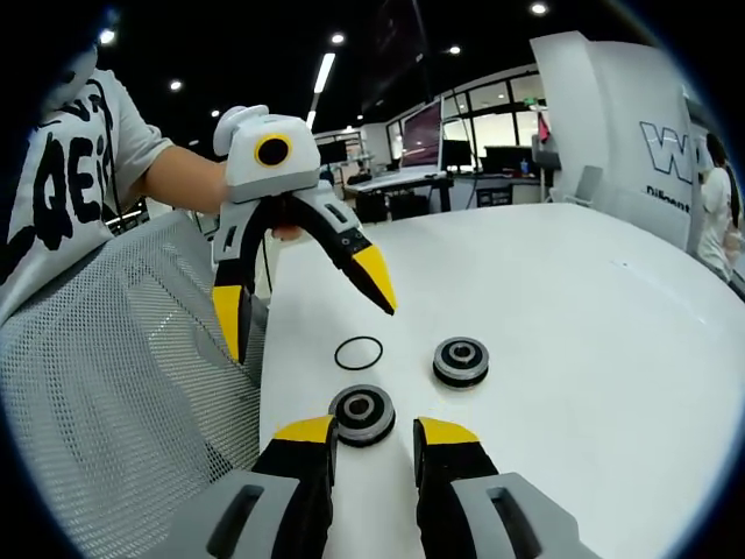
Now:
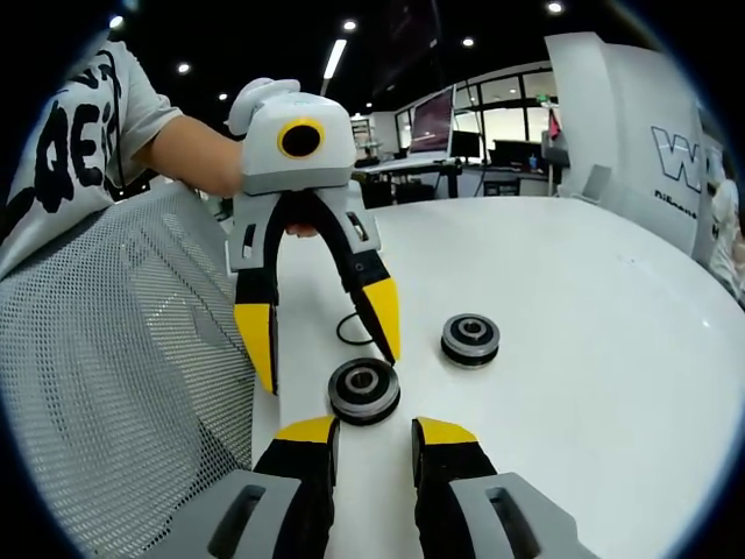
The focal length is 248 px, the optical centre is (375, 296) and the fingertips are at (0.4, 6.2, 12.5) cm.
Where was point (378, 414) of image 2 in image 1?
[375, 436]
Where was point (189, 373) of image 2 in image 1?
[193, 392]
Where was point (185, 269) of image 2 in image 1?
[185, 294]
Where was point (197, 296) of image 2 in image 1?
[196, 319]
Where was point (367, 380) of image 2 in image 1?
[363, 406]
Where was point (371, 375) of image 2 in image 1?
[367, 402]
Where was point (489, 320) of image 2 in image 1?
[479, 343]
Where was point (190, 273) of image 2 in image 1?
[189, 297]
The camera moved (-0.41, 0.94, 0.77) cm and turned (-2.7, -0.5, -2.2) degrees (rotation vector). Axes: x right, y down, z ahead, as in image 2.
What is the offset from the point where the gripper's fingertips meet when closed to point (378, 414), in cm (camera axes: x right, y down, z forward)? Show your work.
In image 1: (375, 436)
Lens distortion: too large to triangulate
Depth: about 12.6 cm
Right of the camera: about 0.2 cm
Down from the camera: about 6.5 cm
Offset = (right, down, depth) - fingertips = (0.2, 6.5, 12.6) - (0.4, 6.2, 12.5) = (-0.2, 0.3, 0.1) cm
Between the fingers? yes
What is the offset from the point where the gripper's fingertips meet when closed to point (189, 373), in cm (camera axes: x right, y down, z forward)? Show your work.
In image 1: (193, 392)
Lens distortion: too large to triangulate
Depth: about 13.7 cm
Right of the camera: about -13.6 cm
Down from the camera: about 5.6 cm
Offset = (right, down, depth) - fingertips = (-13.6, 5.6, 13.7) - (0.4, 6.2, 12.5) = (-14.0, -0.6, 1.2) cm
Between the fingers? no
